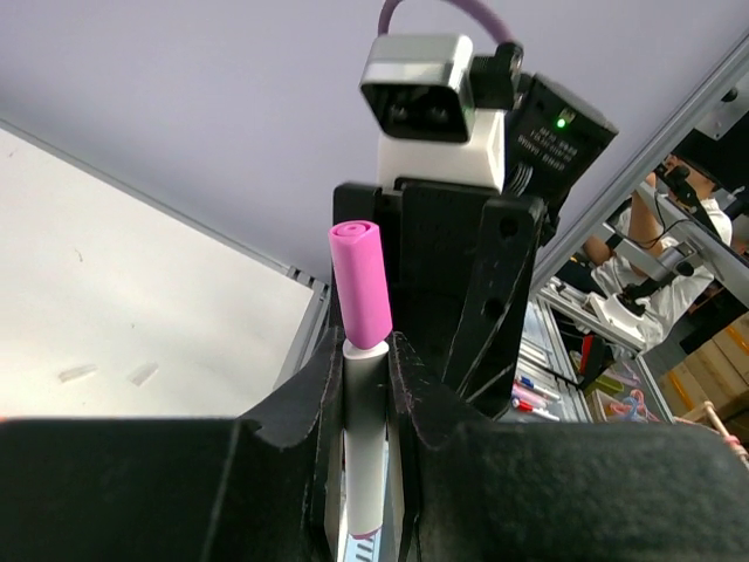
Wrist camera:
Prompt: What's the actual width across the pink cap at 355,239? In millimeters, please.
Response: ~13 mm

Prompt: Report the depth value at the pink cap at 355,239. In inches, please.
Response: ~4.4 in

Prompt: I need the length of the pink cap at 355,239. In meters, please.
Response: ~0.034 m

